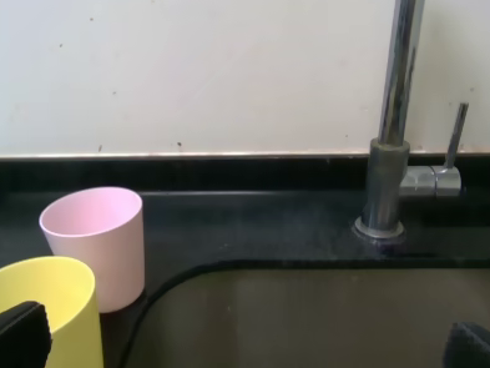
Question: Is the separation between the yellow cup at 74,357 and the tool tip below 7 cm? (yes/no)
Answer: no

Question: Should you shift left or right to be lined up with the tap at 395,100?
Answer: I'm going with right.

Question: How far are the gripper fingertips from the pink cup at 94,246? Round it.
Answer: It measures 23 cm.

Question: Along the gripper's pointing direction, would the tap at 395,100 lie beyond a 60 cm advance? (yes/no)
Answer: no

